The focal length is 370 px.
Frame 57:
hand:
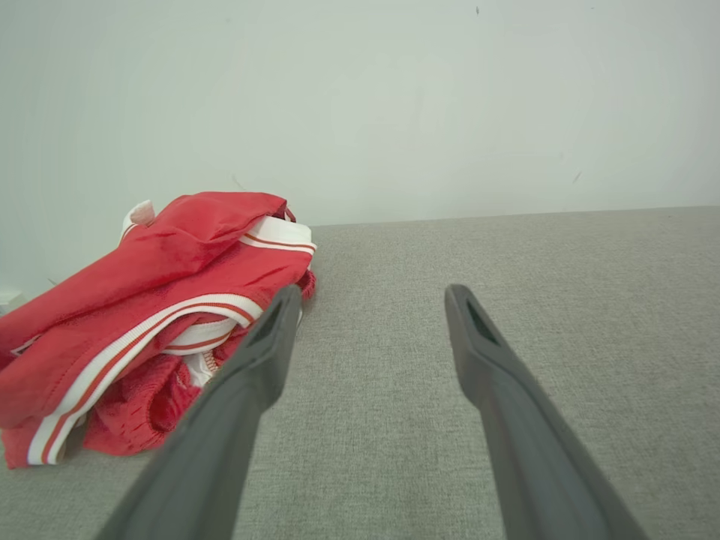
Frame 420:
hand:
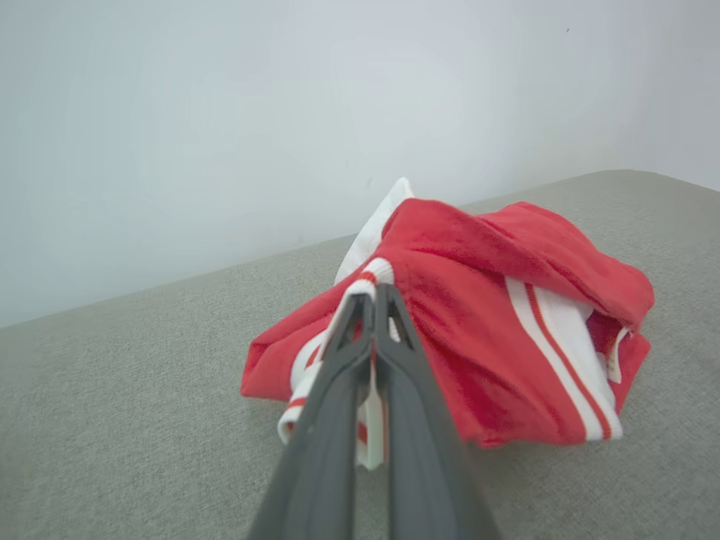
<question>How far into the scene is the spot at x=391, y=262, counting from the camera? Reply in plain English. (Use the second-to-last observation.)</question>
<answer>Looking through the camera, the spot at x=391, y=262 is about 33.7 cm away.</answer>
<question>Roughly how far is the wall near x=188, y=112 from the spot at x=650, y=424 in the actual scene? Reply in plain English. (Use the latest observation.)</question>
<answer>distance from the wall near x=188, y=112 to the spot at x=650, y=424 is roughly 48.4 cm</answer>
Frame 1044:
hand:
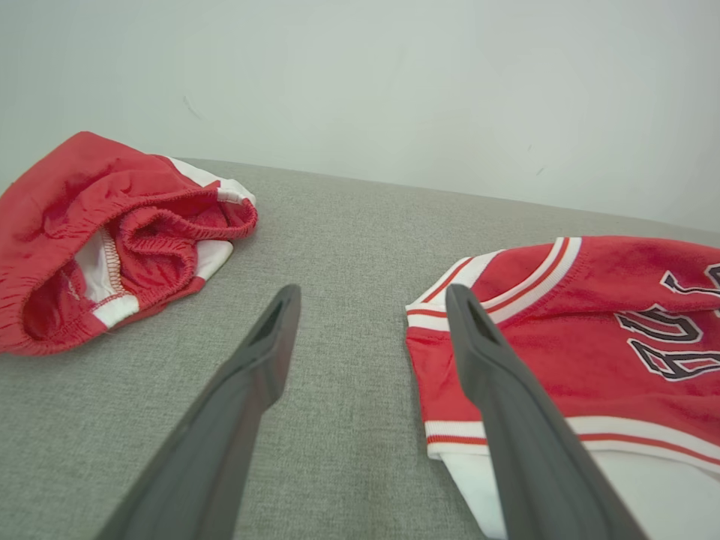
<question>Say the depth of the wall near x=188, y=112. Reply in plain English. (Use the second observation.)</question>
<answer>Measured from the camera, the wall near x=188, y=112 is 40.3 cm away.</answer>
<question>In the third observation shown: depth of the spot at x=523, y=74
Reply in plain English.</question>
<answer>Looking through the camera, the spot at x=523, y=74 is about 49.4 cm away.</answer>
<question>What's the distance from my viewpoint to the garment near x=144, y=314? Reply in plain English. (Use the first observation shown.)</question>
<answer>The distance between the lens and the garment near x=144, y=314 is 20.7 cm.</answer>
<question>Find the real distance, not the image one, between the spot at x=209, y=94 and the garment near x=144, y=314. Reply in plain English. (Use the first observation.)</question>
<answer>The straight-line distance between the spot at x=209, y=94 and the garment near x=144, y=314 is 44.4 cm.</answer>
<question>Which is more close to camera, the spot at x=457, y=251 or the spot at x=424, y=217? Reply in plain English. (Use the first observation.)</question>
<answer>Between the spot at x=424, y=217 and the spot at x=457, y=251, the nearer to the camera turns out to be the spot at x=457, y=251.</answer>
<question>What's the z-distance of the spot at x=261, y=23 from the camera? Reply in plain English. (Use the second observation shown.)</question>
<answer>The camera is separated from the spot at x=261, y=23 by 39.4 cm.</answer>
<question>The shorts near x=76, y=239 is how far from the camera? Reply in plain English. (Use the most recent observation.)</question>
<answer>The camera sees the shorts near x=76, y=239 at a depth of 18.3 cm.</answer>
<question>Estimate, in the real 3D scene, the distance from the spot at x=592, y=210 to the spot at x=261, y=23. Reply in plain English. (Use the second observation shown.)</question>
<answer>The distance separating the spot at x=592, y=210 and the spot at x=261, y=23 is roughly 44.5 cm.</answer>
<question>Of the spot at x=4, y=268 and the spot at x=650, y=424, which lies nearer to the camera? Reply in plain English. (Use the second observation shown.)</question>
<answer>The nearer to the camera, of the spot at x=4, y=268 and the spot at x=650, y=424, is the spot at x=650, y=424.</answer>
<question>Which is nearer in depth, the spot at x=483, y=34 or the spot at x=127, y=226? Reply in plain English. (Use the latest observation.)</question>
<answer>Of the two, the spot at x=483, y=34 and the spot at x=127, y=226, the one nearest the camera is the spot at x=127, y=226.</answer>
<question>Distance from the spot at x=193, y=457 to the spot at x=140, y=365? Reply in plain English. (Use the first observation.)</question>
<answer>The actual distance between the spot at x=140, y=365 and the spot at x=193, y=457 is close to 17.7 cm.</answer>
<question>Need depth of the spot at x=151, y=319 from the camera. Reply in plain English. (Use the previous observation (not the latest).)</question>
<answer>The depth of the spot at x=151, y=319 is 28.4 cm.</answer>
